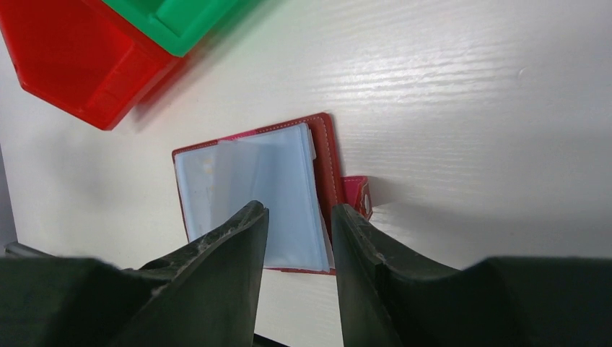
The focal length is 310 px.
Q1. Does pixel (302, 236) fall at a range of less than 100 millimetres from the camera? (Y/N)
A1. N.

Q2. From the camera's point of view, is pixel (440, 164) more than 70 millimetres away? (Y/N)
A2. Y.

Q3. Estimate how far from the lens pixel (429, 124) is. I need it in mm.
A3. 166 millimetres.

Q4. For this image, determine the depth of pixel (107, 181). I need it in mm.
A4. 352 millimetres.

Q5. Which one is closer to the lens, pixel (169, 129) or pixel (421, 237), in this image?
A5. Pixel (421, 237).

